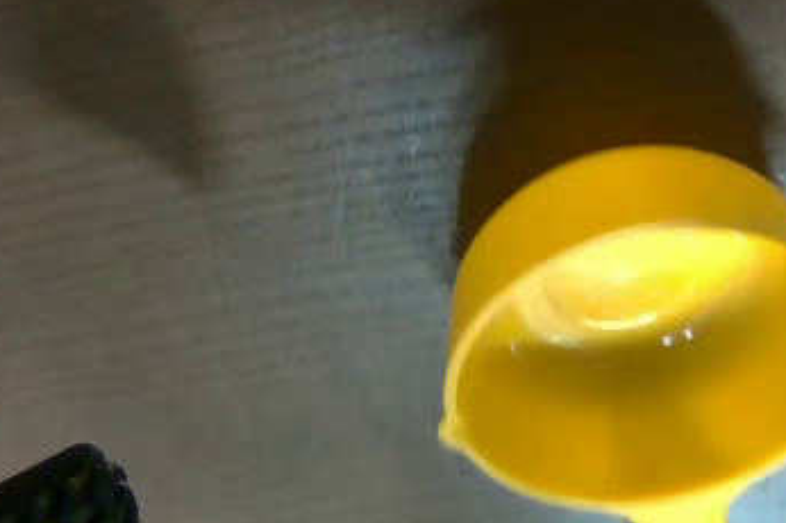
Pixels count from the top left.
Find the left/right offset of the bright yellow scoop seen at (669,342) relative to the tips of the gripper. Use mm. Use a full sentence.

The left/right displacement of the bright yellow scoop seen at (669,342) relative to the tool tip is 38 millimeters to the right.

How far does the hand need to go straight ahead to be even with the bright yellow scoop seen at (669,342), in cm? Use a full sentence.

The approach depth from the fingertips to the bright yellow scoop seen at (669,342) is about 5.1 centimeters.

